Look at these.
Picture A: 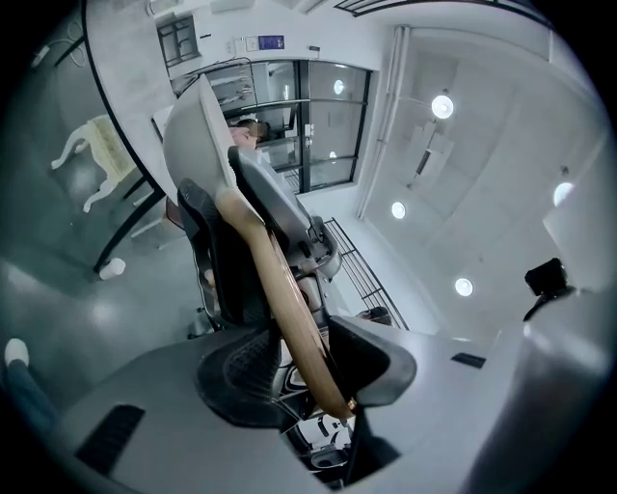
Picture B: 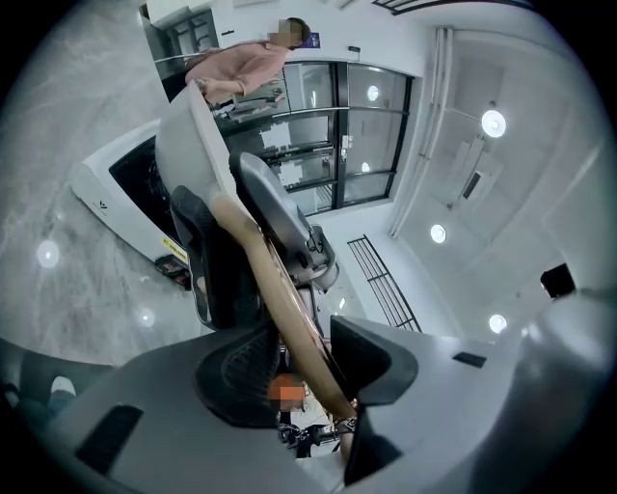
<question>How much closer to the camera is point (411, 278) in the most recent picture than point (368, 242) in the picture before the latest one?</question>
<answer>0.87 metres</answer>
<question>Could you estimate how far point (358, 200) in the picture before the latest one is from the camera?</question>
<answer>around 4.18 metres</answer>
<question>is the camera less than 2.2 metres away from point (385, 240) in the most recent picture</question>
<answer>nope</answer>
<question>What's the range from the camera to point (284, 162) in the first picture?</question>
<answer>around 3.14 metres</answer>
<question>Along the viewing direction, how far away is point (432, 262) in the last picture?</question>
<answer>around 2.96 metres</answer>
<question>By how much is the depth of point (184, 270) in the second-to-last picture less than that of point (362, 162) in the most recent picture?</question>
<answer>1.65 metres</answer>
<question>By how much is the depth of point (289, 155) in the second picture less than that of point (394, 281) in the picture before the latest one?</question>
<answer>0.87 metres</answer>
